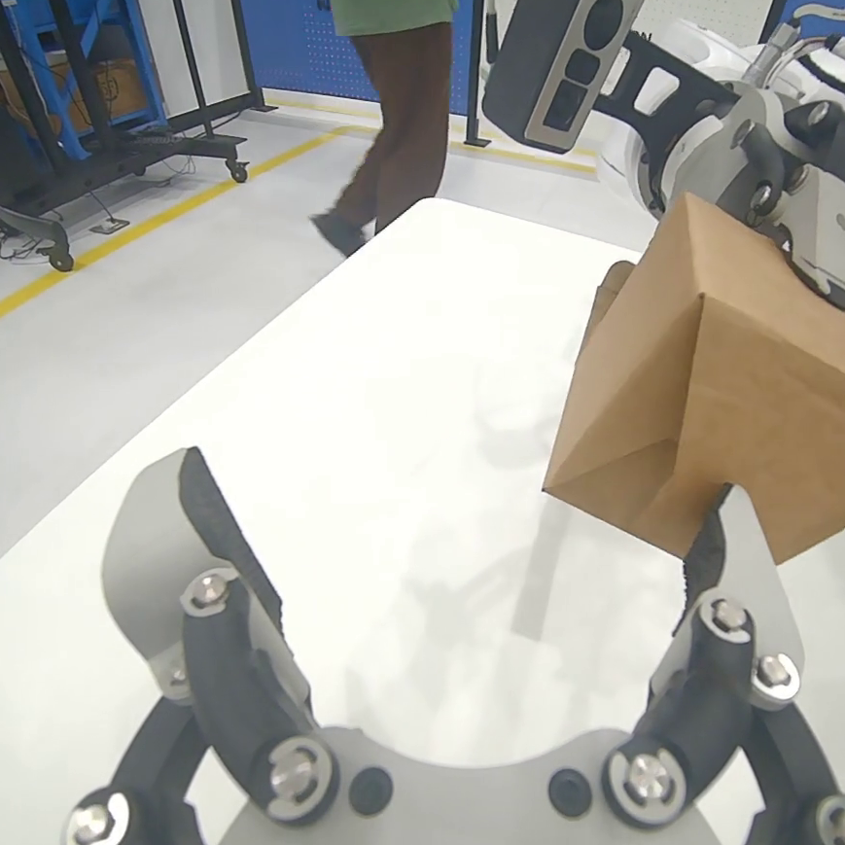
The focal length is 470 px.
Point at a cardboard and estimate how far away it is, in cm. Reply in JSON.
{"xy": [713, 371], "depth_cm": 10.9}
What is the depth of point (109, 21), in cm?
197.7
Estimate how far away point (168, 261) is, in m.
1.668
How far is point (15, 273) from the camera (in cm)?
156.7
